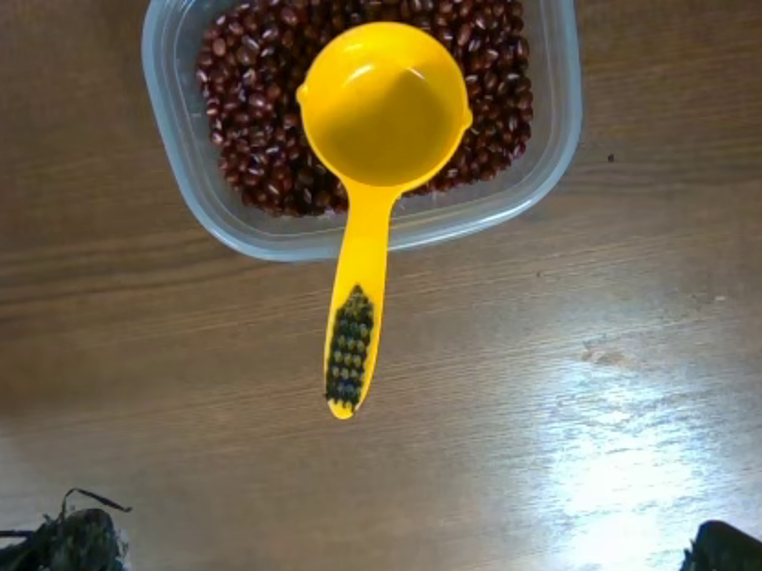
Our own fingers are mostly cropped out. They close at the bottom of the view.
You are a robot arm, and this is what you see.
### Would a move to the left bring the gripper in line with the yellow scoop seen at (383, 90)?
yes

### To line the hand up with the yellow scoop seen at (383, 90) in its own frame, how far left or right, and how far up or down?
left by 1.1 cm / up by 5.9 cm

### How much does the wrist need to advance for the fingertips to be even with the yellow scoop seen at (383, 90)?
18.3 cm

